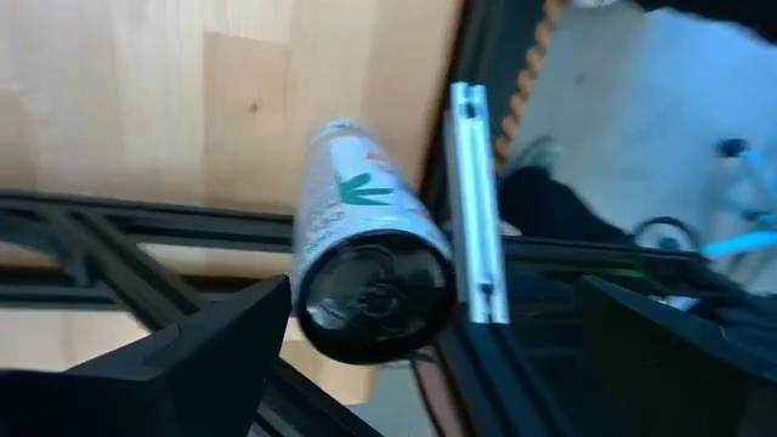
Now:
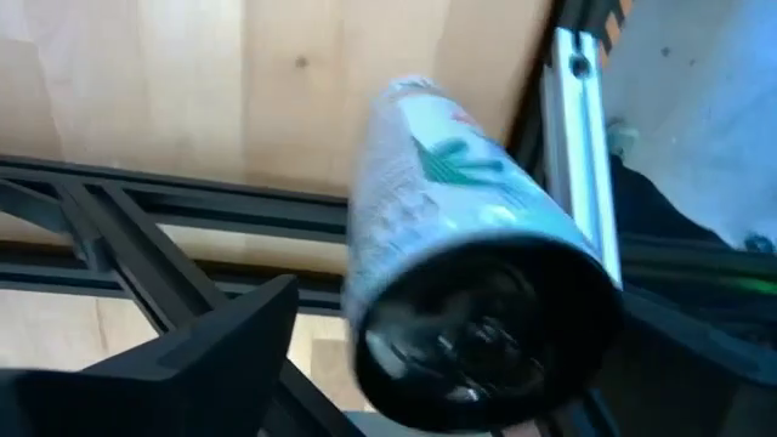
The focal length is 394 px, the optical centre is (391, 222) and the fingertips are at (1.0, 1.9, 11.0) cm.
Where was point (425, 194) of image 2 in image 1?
[339, 210]
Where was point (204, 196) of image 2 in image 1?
[172, 217]
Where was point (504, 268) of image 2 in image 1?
[383, 252]
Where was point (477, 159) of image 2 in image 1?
[374, 188]
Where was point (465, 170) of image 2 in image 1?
[369, 194]
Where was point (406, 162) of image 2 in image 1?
[331, 189]
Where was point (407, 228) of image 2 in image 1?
[326, 230]
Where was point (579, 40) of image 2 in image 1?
[469, 90]
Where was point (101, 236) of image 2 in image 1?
[88, 255]
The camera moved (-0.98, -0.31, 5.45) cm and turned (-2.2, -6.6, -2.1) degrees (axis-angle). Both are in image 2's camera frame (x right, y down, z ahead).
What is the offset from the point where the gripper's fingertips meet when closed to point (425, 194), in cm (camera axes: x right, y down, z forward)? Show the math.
In image 1: (339, 210)
Lens distortion: small
Without the rotation = (339, 210) rotated by (2.2, 6.6, 2.1) degrees = (385, 194)
Disparity in x = 385 − 425 = -40 px
Pixels from centre = 385 − 391 = -6 px
Depth = (focal length × move right − pixels from centre × move ahead) ÷ disparity = (394 × (-0.98) − (-6) × 5.45) ÷ (-40) = (-386.12 − (-32.7)) ÷ (-40) = -353.42 ÷ (-40) = 8.8 cm
Right of the camera = (x − centre x) × depth ÷ focal length = (425 − 391) × 8.8 ÷ 394 = 0.8 cm
Down from the camera = (y − centre y) × depth ÷ focal length = (194 − 222) × 8.8 ÷ 394 = -0.6 cm
Offset = (right, down, depth) − fingertips = (0.8, -0.6, 8.8) − (1.0, 1.9, 11.0) = (-0.2, -2.5, -2.2) cm
Would closing now pinch that exact spot? no
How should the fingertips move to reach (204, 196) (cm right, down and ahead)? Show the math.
In image 1: (172, 217)
Lens distortion: small
Without the rotation = (172, 217) rotated by (2.2, 6.6, 2.1) degrees = (228, 196)
Disparity in x = 228 − 204 = 24 px
Pixels from centre = 228 − 391 = -163 px
Depth = (focal length × move right − pixels from centre × move ahead) ÷ disparity = (394 × (-0.98) − (-163) × 5.45) ÷ 24 = (-386.12 − (-888.35)) ÷ 24 = 502.23 ÷ 24 = 20.9 cm
Right of the camera = (x − centre x) × depth ÷ focal length = (204 − 391) × 20.9 ÷ 394 = -9.9 cm
Down from the camera = (y − centre y) × depth ÷ focal length = (196 − 222) × 20.9 ÷ 394 = -1.4 cm
Offset = (right, down, depth) − fingertips = (-9.9, -1.4, 20.9) − (1.0, 1.9, 11.0) = (-10.9, -3.3, 9.9) cm
Would closing now pinch that exact spot? no
